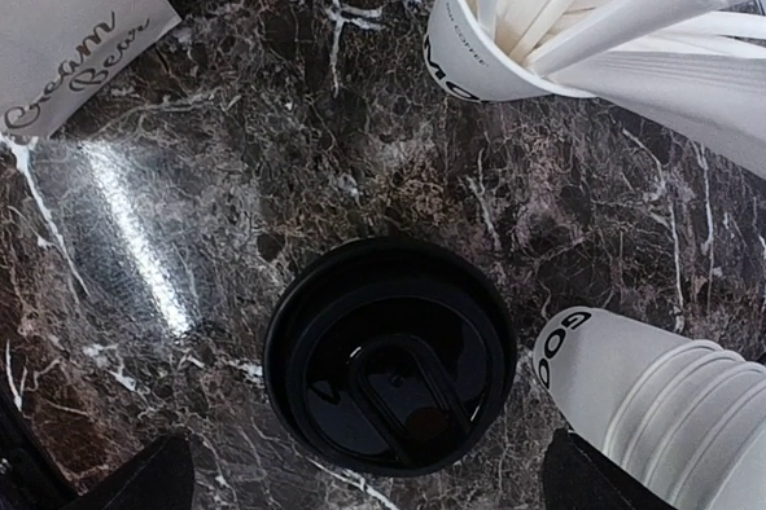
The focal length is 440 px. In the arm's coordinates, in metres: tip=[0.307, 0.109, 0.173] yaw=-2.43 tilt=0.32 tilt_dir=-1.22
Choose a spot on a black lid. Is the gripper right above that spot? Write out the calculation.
Black lid: pixel (392, 356)
Spot straight below the gripper: (353, 388)
Gap right in the image ≈ 0.012 m
Gap up in the image ≈ 0.009 m
Image right, in the arm's axes = (cos(yaw), sin(yaw)) = (cos(-2.43), sin(-2.43)) = (-0.757, -0.653)
Image up, in the arm's axes = (-sin(yaw), cos(yaw)) = (0.653, -0.757)
Move = gap right × image right + gap up × image up = 0.012 × (-0.757, -0.653) + 0.009 × (0.653, -0.757) = (-0.003, -0.015) m
Target = tip + move = (0.307, 0.109) + (-0.003, -0.015) = (0.304, 0.094) m
Distance to move = √((-0.003)² + (-0.015)²) = 0.015 m
Lined up (within 0.02 m)? 0.015 < 0.02, so yes
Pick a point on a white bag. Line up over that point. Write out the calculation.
White bag: pixel (42, 33)
Spot straight below the gripper: (353, 388)
Gap right in the image ≈ -0.127 m
Gap up in the image ≈ 0.131 m
Image right, in the arm's axes = (cos(yaw), sin(yaw)) = (cos(-2.43), sin(-2.43)) = (-0.757, -0.653)
Image up, in the arm's axes = (-sin(yaw), cos(yaw)) = (0.653, -0.757)
Move = gap right × image right + gap up × image up = -0.127 × (-0.757, -0.653) + 0.131 × (0.653, -0.757) = (0.182, -0.016) m
Target = tip + move = (0.307, 0.109) + (0.182, -0.016) = (0.489, 0.093) m
Distance to move = √(0.182² + (-0.016)²) = 0.183 m
Already lined up (within 0.02 m)? 0.183 ≥ 0.02, so no
